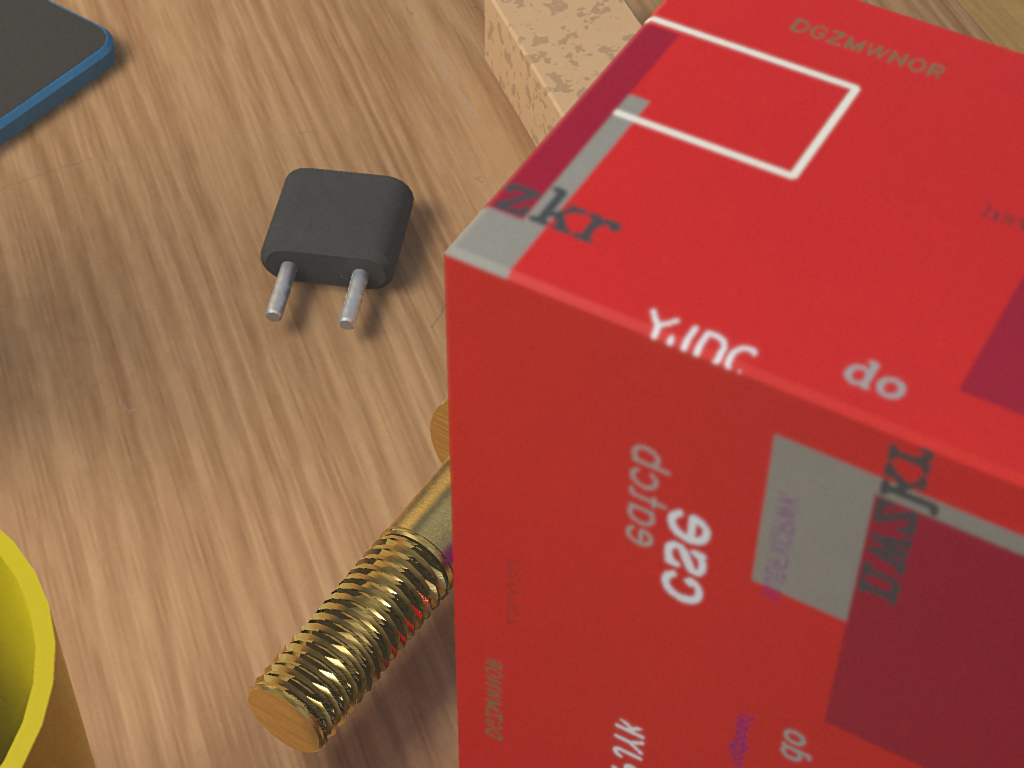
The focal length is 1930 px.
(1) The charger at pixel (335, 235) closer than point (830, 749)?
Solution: No.
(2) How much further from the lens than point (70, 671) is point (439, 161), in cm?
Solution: About 11.7 cm.
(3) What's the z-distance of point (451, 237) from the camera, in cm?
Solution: About 52.3 cm.
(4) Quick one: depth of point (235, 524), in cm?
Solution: About 45.6 cm.
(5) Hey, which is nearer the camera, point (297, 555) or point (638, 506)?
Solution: Point (638, 506).
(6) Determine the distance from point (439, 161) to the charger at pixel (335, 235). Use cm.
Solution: About 5.5 cm.
